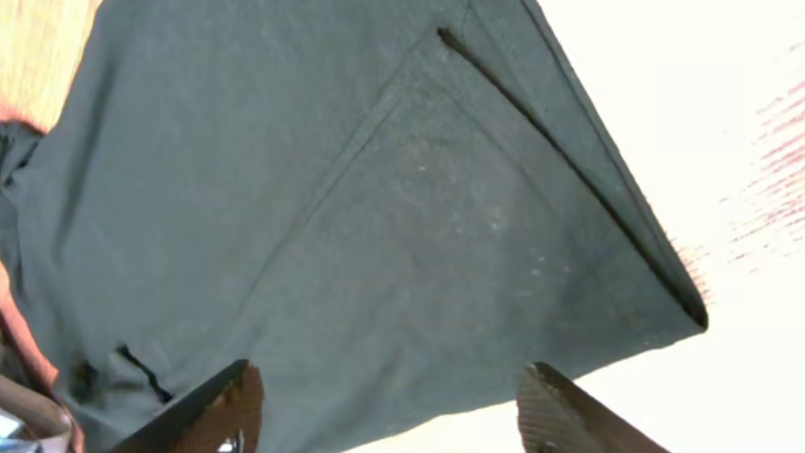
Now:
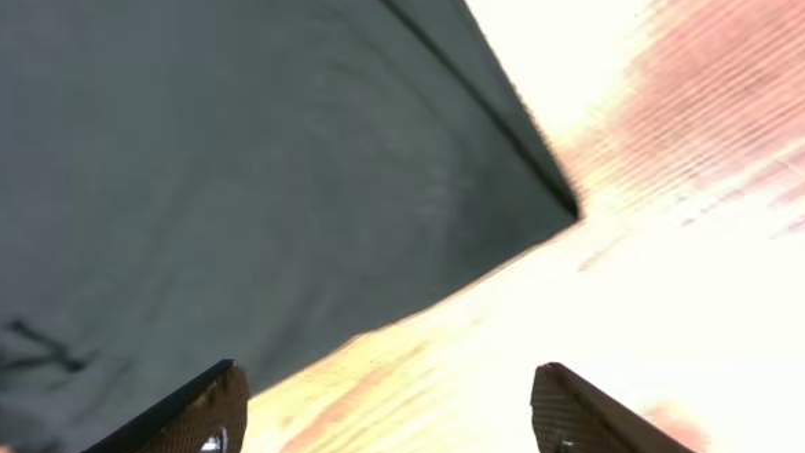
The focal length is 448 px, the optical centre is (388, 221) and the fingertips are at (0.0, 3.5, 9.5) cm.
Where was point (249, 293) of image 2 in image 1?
[330, 354]
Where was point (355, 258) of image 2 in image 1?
[441, 334]
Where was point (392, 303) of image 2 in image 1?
[478, 386]
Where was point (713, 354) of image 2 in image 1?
out of view
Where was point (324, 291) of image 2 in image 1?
[405, 363]
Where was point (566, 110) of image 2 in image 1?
[688, 206]
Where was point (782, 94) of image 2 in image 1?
out of view
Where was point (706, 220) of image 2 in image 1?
out of view
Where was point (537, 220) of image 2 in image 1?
[651, 323]
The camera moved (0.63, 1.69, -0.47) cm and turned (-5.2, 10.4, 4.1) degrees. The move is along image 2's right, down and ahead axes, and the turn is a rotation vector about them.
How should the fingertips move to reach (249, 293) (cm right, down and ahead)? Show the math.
Match in image 1: (330, 354)
Lens distortion: small
With the camera's turn undone = (330, 354) rotated by (5.2, -10.4, -4.1) degrees = (255, 322)
Disparity in y = 322 - 293 = 29 px
Pixels from centre = 322 - 221 = 101 px
Depth = (focal length * move down - pixels from centre * move ahead) / disparity = (448 * 1.69 - 101 * (-0.47)) / 29 = (757.12 - (-47.47)) / 29 = 804.59 / 29 = 27.7 cm
Right of the camera = (x - centre x) * depth / focal length = (249 - 388) * 27.7 / 448 = -8.6 cm
Down from the camera = (y - centre y) * depth / focal length = (293 - 221) * 27.7 / 448 = 4.5 cm
Offset = (right, down, depth) - fingertips = (-8.6, 4.5, 27.7) - (0.0, 3.5, 9.5) = (-8.6, 1.0, 18.2) cm
Between the fingers? no
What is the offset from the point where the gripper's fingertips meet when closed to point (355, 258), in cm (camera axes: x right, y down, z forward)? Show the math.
Match in image 1: (441, 334)
Lens distortion: small
With the camera's turn undone = (441, 334) rotated by (5.2, -10.4, -4.1) degrees = (366, 290)
Disparity in y = 290 - 258 = 32 px
Pixels from centre = 290 - 221 = 69 px
Depth = (focal length * move down - pixels from centre * move ahead) / disparity = (448 * 1.69 - 69 * (-0.47)) / 32 = (757.12 - (-32.43)) / 32 = 789.55 / 32 = 24.7 cm
Right of the camera = (x - centre x) * depth / focal length = (355 - 388) * 24.7 / 448 = -1.8 cm
Down from the camera = (y - centre y) * depth / focal length = (258 - 221) * 24.7 / 448 = 2.0 cm
Offset = (right, down, depth) - fingertips = (-1.8, 2.0, 24.7) - (0.0, 3.5, 9.5) = (-1.8, -1.5, 15.2) cm
Between the fingers? no
